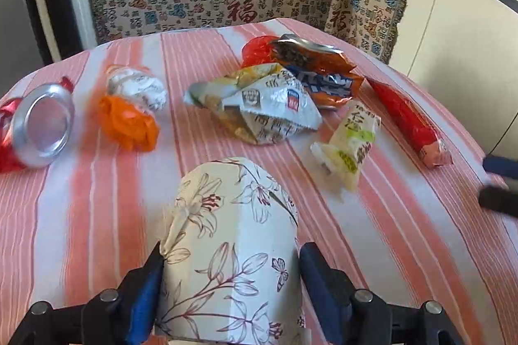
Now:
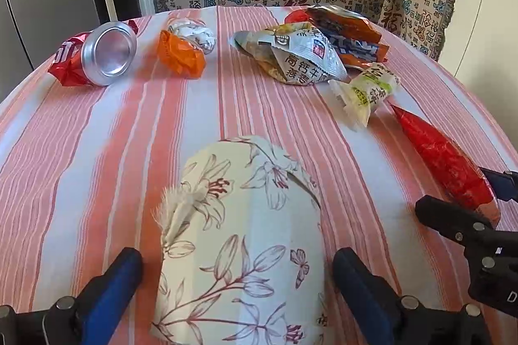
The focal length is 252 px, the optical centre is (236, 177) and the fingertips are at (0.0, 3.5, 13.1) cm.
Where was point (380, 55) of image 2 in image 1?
[354, 88]
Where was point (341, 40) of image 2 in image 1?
[312, 76]
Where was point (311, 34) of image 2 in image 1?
[282, 81]
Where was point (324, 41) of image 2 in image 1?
[297, 88]
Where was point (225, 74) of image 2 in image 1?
[184, 140]
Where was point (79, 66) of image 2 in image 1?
[13, 150]
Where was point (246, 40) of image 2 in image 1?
[204, 93]
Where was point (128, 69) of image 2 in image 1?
[69, 141]
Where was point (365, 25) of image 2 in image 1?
[339, 58]
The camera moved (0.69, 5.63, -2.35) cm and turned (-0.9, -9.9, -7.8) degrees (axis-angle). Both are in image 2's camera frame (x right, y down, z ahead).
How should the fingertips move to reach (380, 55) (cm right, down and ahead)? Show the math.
Same point in image 1: (354, 88)
Lens distortion: too large to triangulate
Depth by eye: about 20.4 cm
Right of the camera: about 14.6 cm
Down from the camera: about -12.4 cm
From the fingertips = (right, down, depth) - fingertips = (14.6, -12.4, 20.4) - (0.0, 3.5, 13.1) = (14.6, -15.9, 7.3) cm
If I closed now, would that point be between the fingertips? no
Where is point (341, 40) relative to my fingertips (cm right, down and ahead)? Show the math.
Same point in image 1: (312, 76)
Lens distortion: too large to triangulate
Depth by eye: about 20.4 cm
Right of the camera: about 10.2 cm
Down from the camera: about -13.3 cm
From the fingertips = (right, down, depth) - fingertips = (10.2, -13.3, 20.4) - (0.0, 3.5, 13.1) = (10.2, -16.8, 7.3) cm
If I closed now, would that point be between the fingertips? no
